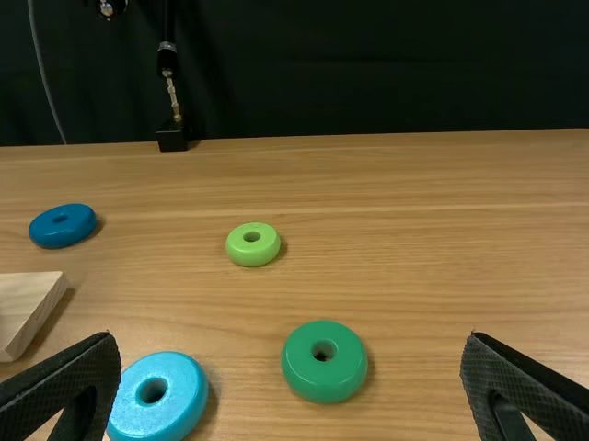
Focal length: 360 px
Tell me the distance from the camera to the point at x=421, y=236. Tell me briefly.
Looks like 0.368 m.
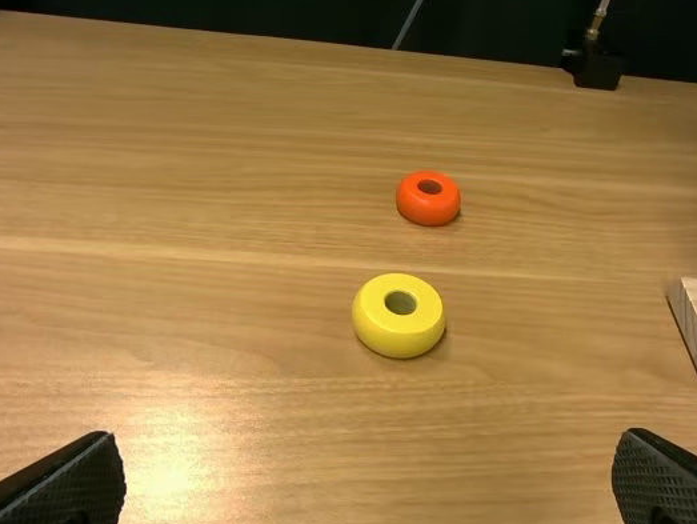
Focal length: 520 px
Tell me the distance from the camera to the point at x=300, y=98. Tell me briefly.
Looks like 0.468 m.
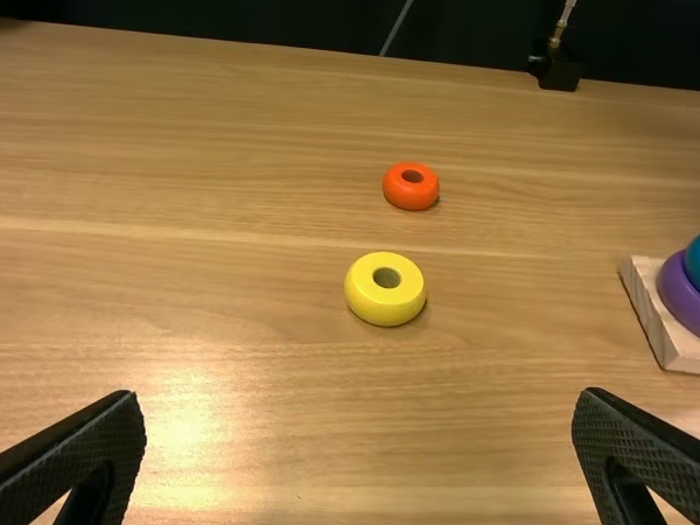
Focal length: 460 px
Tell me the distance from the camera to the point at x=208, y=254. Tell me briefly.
Looks like 0.290 m.
